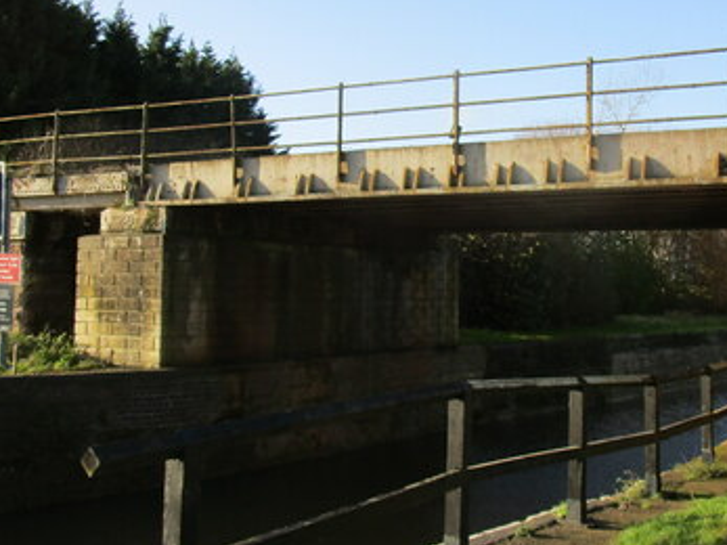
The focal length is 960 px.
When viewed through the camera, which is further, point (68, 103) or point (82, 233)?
point (68, 103)

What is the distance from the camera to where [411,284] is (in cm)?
2163

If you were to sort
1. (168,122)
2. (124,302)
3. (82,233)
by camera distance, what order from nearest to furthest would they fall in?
(124,302) → (82,233) → (168,122)

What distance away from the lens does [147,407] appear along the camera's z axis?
15054mm

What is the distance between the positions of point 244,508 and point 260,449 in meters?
2.89

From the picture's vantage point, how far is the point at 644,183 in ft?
40.4

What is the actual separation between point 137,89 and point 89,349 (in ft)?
77.2

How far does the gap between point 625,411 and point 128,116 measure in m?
20.3

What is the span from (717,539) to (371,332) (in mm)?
14579

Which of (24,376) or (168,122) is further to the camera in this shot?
(168,122)

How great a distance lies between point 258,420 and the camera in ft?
13.6

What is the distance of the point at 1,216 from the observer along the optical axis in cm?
1343

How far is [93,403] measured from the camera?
46.6 feet

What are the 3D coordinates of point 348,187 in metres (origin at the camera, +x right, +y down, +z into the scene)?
(-0.22, -1.30, 14.66)

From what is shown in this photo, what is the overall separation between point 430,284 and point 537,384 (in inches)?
621

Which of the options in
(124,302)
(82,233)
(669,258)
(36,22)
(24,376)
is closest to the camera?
(24,376)

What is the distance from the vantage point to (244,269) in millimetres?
17130

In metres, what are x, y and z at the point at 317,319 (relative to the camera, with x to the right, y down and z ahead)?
(-0.89, 0.91, 18.85)

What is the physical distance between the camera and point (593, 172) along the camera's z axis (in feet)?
41.9

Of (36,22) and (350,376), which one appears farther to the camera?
(36,22)

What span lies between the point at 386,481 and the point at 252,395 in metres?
2.77

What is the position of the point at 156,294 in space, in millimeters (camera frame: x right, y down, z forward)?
(-3341, 347, 15735)

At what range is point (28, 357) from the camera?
51.7 ft
